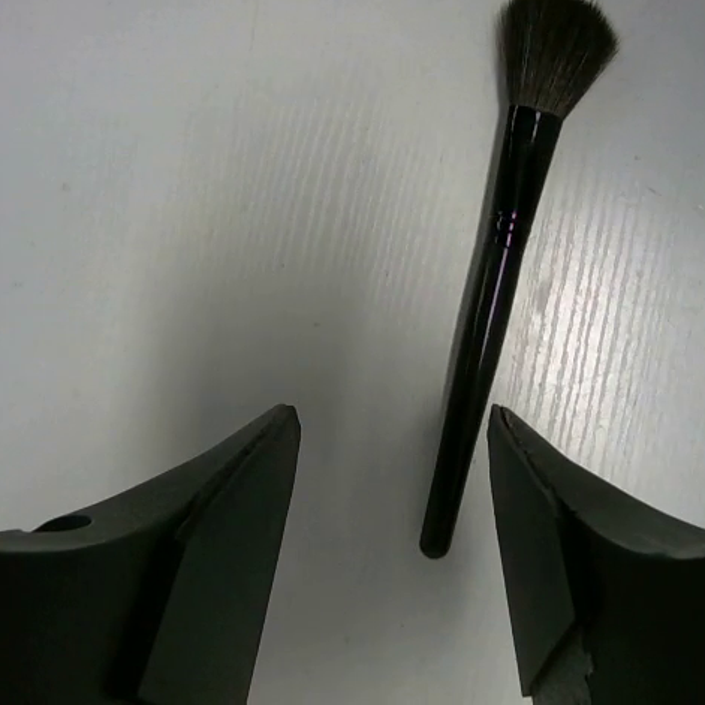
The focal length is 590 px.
distance camera to the black brush near <560, 42>: 7 inches.
left/right shift for the black brush near <560, 42>: Right: 2 inches.
